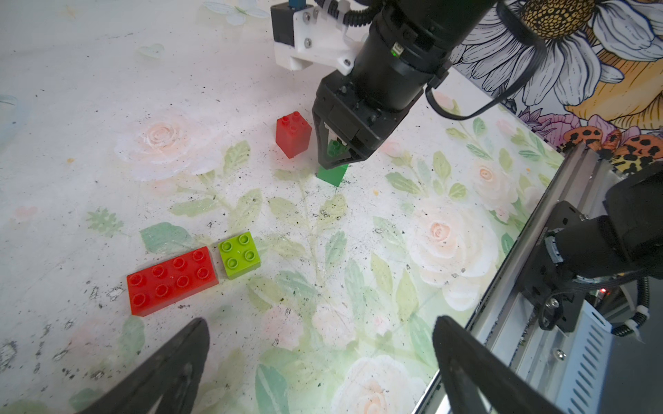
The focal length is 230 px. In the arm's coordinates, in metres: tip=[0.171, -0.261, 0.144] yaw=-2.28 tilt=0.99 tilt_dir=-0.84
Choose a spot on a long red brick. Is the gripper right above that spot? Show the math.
Long red brick: pixel (172, 279)
Spot straight below the gripper: (295, 334)
Gap right in the picture ≈ -0.107 m
Gap up in the picture ≈ 0.039 m
Picture right, in the arm's axes = (cos(yaw), sin(yaw)) = (cos(-2.28), sin(-2.28)) = (-0.651, -0.759)
Picture up, in the arm's axes = (-sin(yaw), cos(yaw)) = (0.759, -0.651)
Move = gap right × picture right + gap up × picture up = -0.107 × (-0.651, -0.759) + 0.039 × (0.759, -0.651) = (0.099, 0.056) m
Goal = tip + move = (0.171, -0.261) + (0.099, 0.056) = (0.270, -0.205) m
Length of the move = √(0.099² + 0.056²) = 0.114 m
Lined up (within 0.02 m)? 0.114 ≥ 0.02, so no
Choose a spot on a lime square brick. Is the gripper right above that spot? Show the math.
Lime square brick: pixel (238, 254)
Spot straight below the gripper: (295, 334)
Gap right in the picture ≈ -0.057 m
Gap up in the picture ≈ 0.062 m
Picture right, in the arm's axes = (cos(yaw), sin(yaw)) = (cos(-2.28), sin(-2.28)) = (-0.651, -0.759)
Picture up, in the arm's axes = (-sin(yaw), cos(yaw)) = (0.759, -0.651)
Move = gap right × picture right + gap up × picture up = -0.057 × (-0.651, -0.759) + 0.062 × (0.759, -0.651) = (0.084, 0.003) m
Goal = tip + move = (0.171, -0.261) + (0.084, 0.003) = (0.255, -0.258) m
Length of the move = √(0.084² + 0.003²) = 0.084 m
Lined up (within 0.02 m)? 0.084 ≥ 0.02, so no
